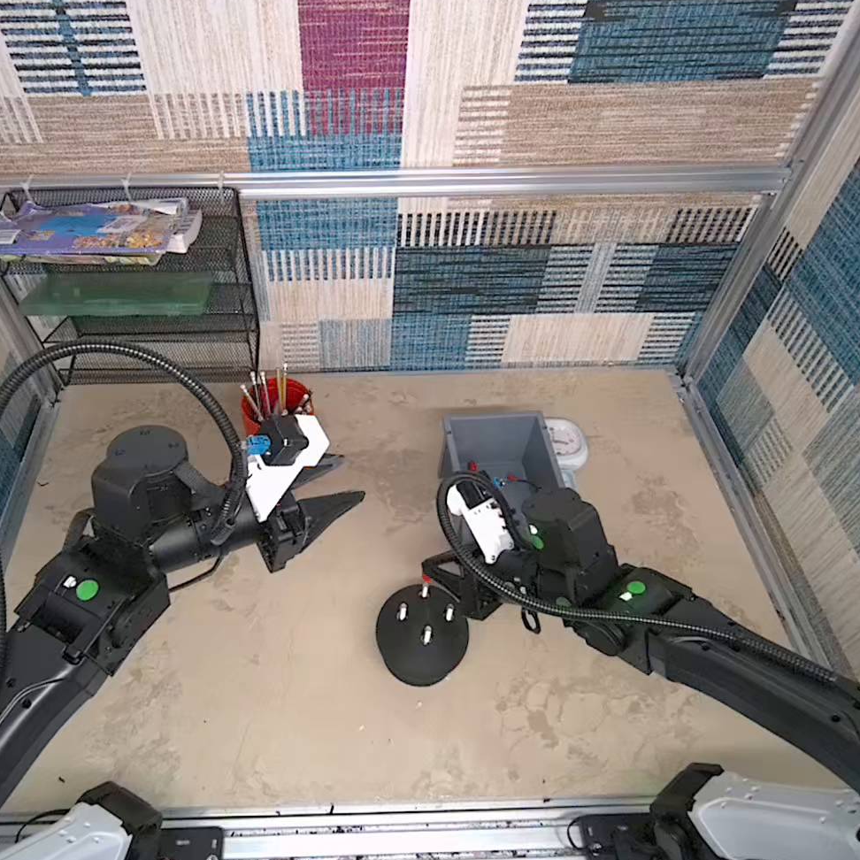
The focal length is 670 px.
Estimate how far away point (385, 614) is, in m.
0.865
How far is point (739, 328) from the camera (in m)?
1.128
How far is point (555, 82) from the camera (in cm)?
86.9
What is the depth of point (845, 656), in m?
0.908
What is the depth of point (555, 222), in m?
1.043
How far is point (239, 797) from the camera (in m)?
0.793
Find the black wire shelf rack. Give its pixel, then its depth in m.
(174, 313), 0.957 m
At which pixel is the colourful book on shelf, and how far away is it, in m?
(141, 232), 0.831 m
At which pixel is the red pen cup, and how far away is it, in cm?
(274, 399), 102.2 cm
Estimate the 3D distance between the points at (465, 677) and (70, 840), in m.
0.498
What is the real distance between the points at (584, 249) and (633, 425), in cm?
31.0
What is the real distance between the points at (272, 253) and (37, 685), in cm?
79.3
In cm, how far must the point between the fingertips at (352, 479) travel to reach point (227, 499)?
12.5
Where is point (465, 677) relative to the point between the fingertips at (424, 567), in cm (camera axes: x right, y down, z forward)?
6.5, 16.0, 8.5
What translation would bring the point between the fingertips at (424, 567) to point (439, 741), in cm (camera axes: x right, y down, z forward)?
2.3, 22.4, 3.7
